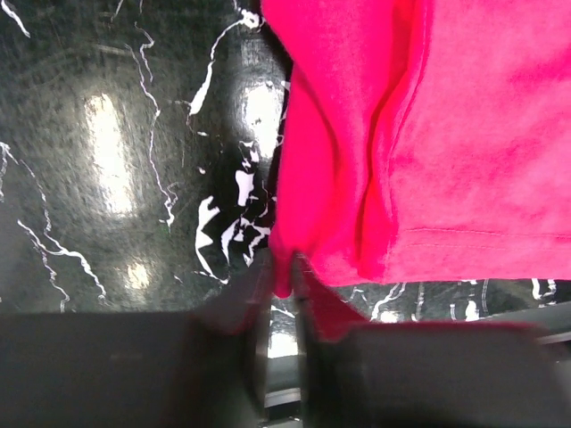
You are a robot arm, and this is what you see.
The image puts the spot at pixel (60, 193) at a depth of 13 centimetres.
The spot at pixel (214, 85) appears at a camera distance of 13 centimetres.
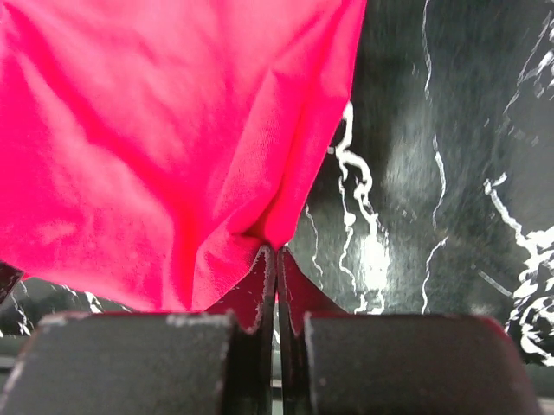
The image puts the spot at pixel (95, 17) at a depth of 19 centimetres.
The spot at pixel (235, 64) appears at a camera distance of 18 centimetres.
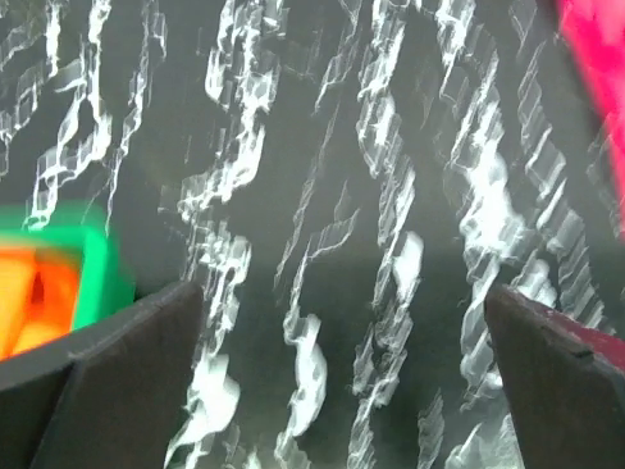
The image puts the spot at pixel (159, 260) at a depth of 32 centimetres.
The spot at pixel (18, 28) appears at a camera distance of 41 centimetres.
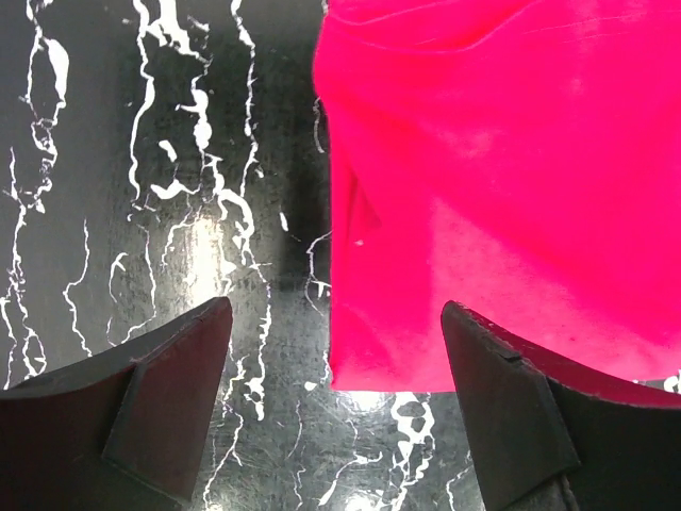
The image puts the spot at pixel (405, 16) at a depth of 20 centimetres.
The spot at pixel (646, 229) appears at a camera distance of 22 centimetres.
